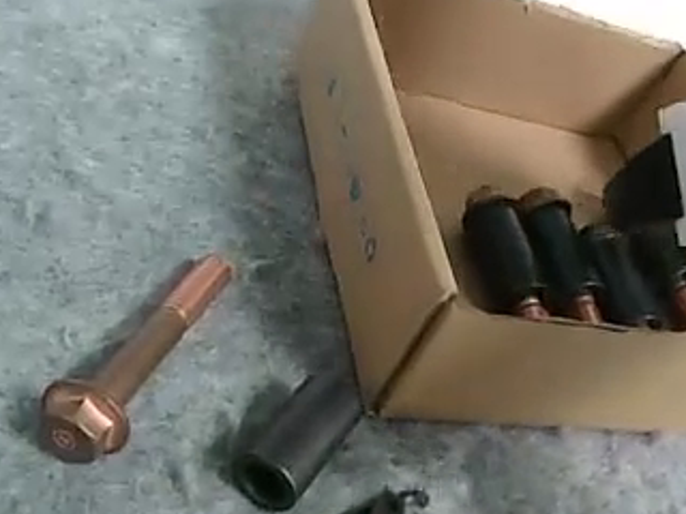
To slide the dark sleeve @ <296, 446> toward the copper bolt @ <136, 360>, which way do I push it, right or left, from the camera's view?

Left.

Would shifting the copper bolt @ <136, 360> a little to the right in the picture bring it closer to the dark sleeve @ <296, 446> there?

Yes.

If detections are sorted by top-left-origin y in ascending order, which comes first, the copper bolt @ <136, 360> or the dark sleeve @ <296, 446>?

The copper bolt.

